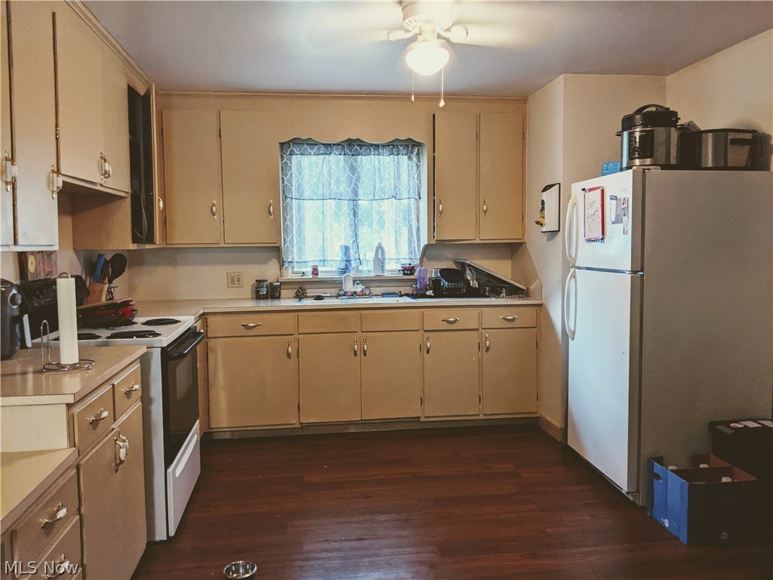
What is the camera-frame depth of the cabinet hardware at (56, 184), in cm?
235.5
